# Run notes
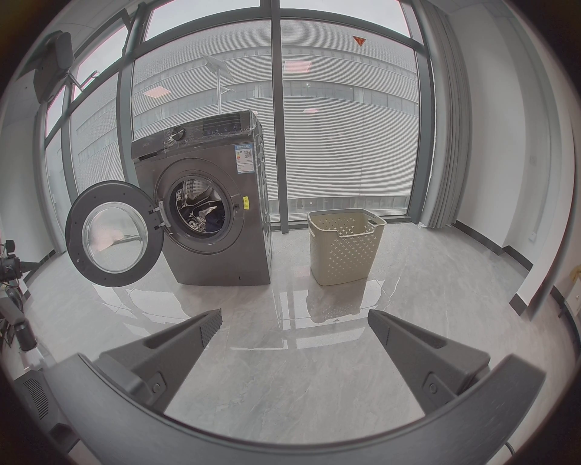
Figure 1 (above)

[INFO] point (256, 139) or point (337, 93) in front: point (256, 139)
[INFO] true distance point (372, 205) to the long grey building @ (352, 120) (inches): 34
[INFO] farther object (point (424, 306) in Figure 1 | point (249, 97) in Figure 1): point (249, 97) in Figure 1
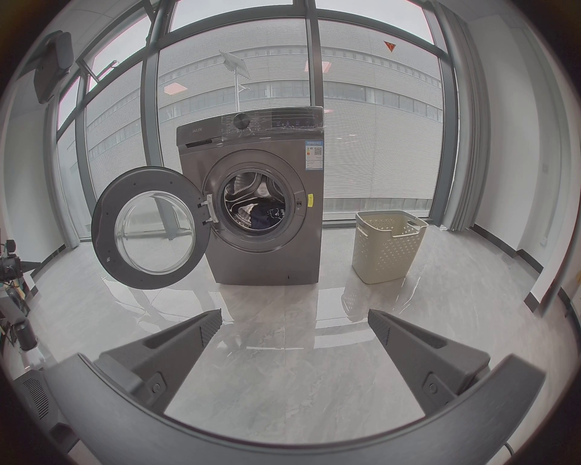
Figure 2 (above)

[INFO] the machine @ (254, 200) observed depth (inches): 30
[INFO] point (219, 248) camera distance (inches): 29
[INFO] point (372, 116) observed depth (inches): 42
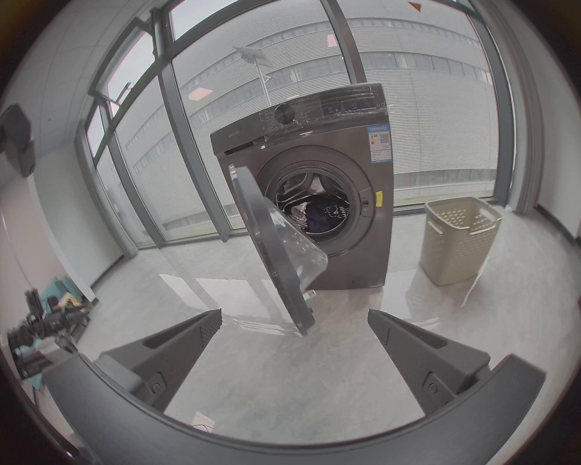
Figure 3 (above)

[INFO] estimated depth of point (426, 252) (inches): 25
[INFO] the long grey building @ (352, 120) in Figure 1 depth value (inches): 45
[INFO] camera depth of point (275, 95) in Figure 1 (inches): 36
